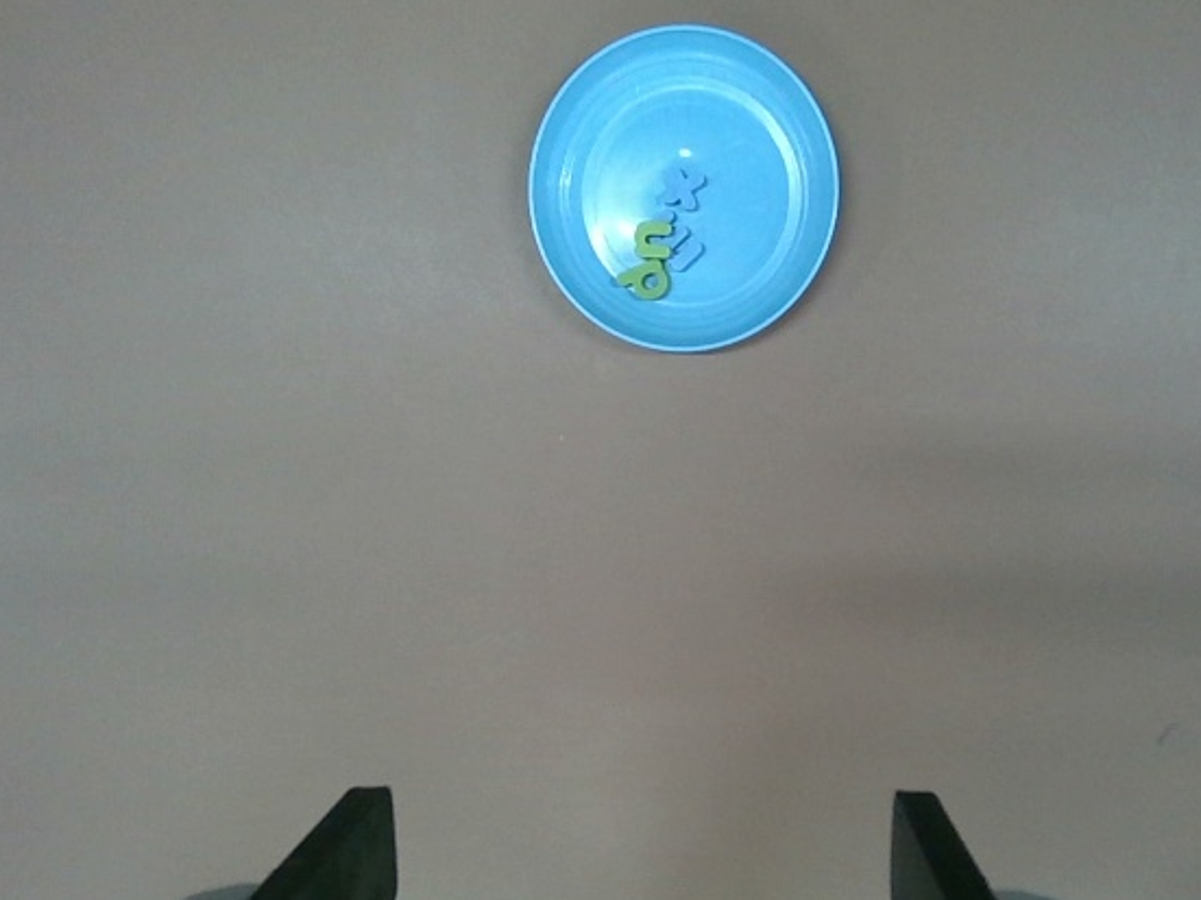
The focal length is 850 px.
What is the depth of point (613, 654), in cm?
63.0
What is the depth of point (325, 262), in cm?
57.9
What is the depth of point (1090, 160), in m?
0.55
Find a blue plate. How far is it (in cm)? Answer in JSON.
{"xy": [685, 162], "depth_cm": 55.3}
